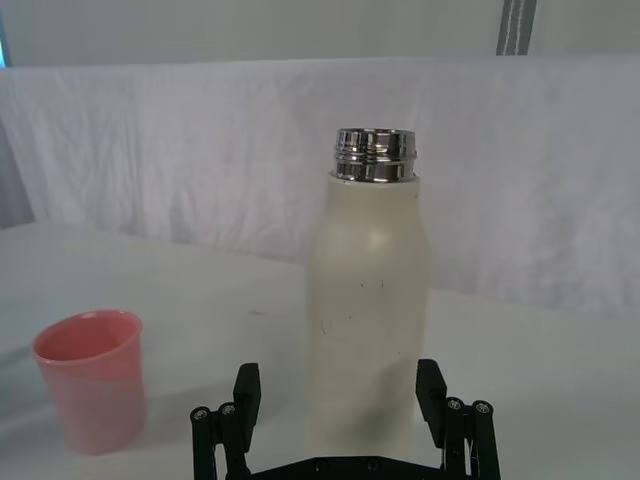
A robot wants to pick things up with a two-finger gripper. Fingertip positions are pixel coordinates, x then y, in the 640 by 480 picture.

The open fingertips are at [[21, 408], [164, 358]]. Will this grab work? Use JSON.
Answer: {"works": true}

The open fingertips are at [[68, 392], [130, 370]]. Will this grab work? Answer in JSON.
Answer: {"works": false, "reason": "too_narrow"}

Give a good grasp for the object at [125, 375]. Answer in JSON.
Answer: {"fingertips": [[18, 388], [159, 349]]}

